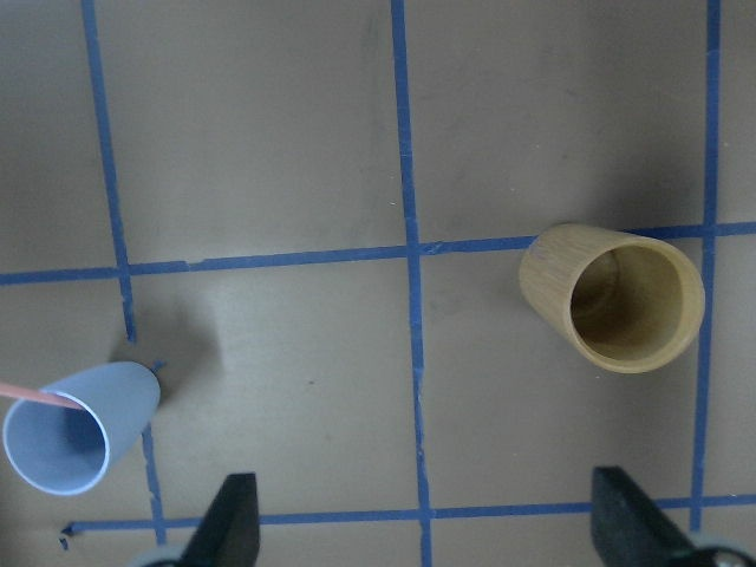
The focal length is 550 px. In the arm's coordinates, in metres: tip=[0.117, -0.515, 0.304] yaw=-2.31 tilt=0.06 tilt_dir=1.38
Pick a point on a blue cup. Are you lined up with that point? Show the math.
Blue cup: at (62, 449)
Where the gripper would land: (415, 307)
Offset right in the picture ≈ -0.276 m
Offset up in the picture ≈ -0.100 m
Picture right, in the arm's axes = (cos(yaw), sin(yaw)) = (cos(-2.31), sin(-2.31)) = (-0.674, -0.739)
Picture up, in the arm's axes = (-sin(yaw), cos(yaw)) = (0.739, -0.674)
Move = offset right * picture right + offset up * picture up = -0.276 * (-0.674, -0.739) + (-0.100) * (0.739, -0.674) = (0.112, 0.271) m
Target = tip + move = (0.117, -0.515) + (0.112, 0.271) = (0.229, -0.244) m
Length of the move = sqrt(0.112^2 + 0.271^2) = 0.293 m
Lined up (within 0.02 m)? 0.293 >= 0.02, so no
